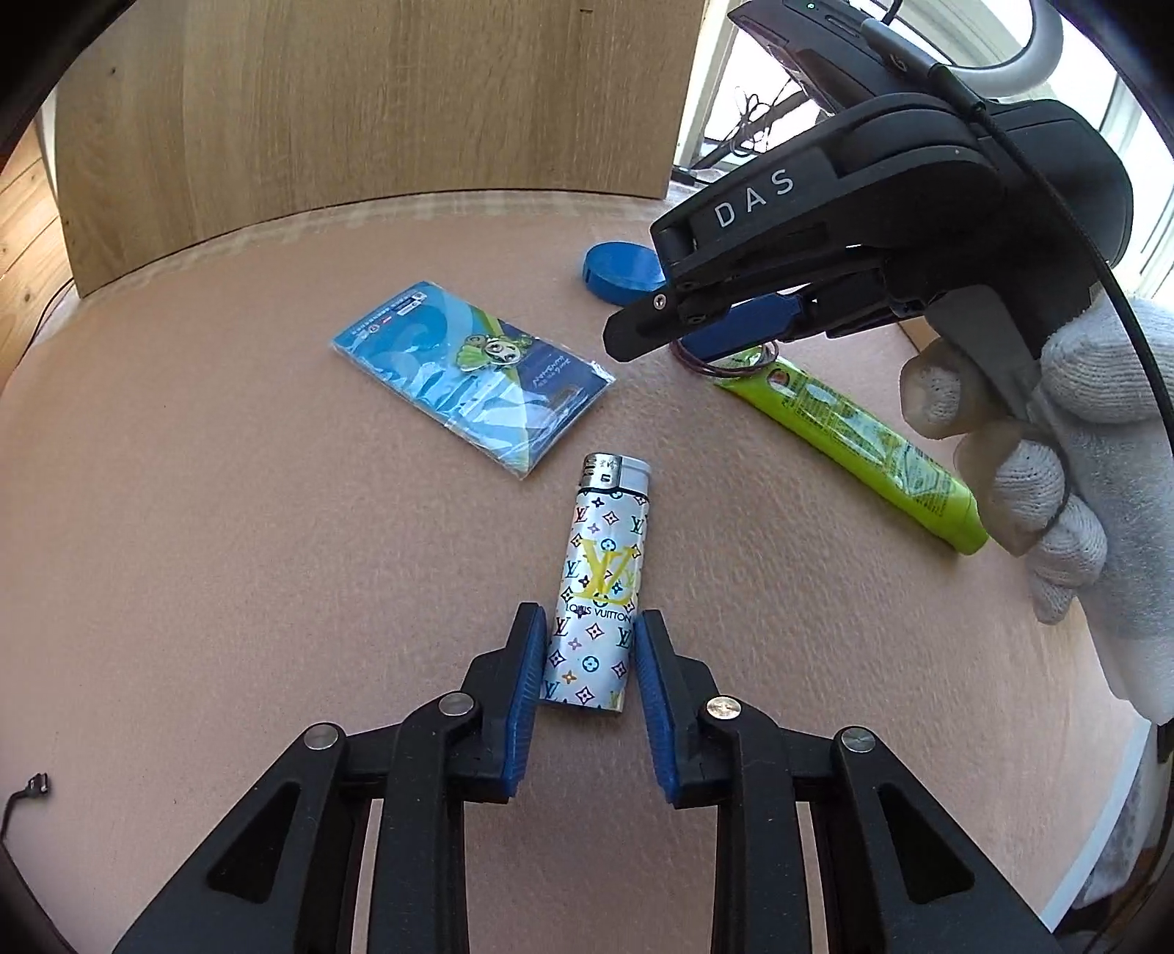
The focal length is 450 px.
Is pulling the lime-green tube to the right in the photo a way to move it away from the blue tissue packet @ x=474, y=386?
yes

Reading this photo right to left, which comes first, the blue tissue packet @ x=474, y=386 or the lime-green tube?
the lime-green tube

